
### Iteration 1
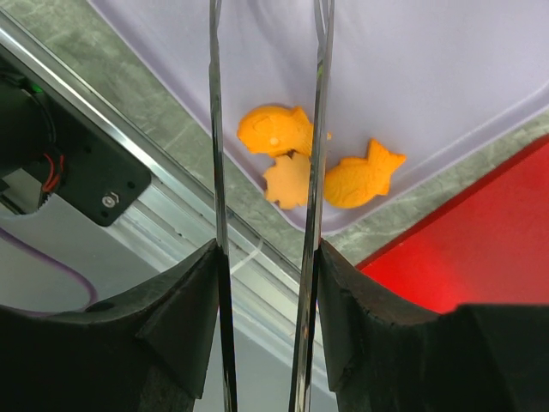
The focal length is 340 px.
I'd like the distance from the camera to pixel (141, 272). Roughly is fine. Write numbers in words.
Three hundred seventeen millimetres.
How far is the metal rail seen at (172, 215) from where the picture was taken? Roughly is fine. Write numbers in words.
Two hundred eighty-seven millimetres.

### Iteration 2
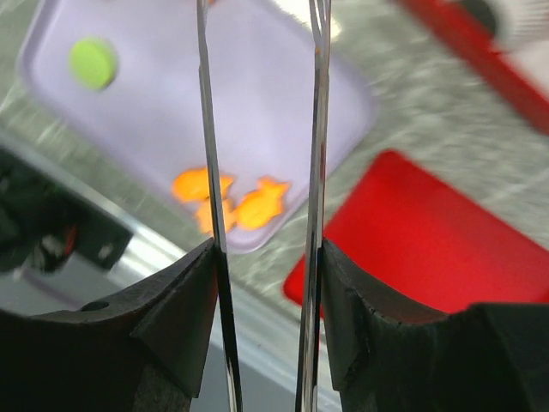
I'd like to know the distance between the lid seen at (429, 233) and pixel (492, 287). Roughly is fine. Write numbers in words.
Ninety-four millimetres.
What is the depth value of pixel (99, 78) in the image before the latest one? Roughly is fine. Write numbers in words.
Two hundred thirty-five millimetres.
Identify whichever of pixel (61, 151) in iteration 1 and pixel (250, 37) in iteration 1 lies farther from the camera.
Pixel (61, 151) in iteration 1.
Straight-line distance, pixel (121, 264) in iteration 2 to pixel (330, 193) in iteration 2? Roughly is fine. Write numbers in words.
Two hundred sixty-nine millimetres.
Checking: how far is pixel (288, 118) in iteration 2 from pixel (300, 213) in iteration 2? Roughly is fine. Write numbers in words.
Ninety-nine millimetres.
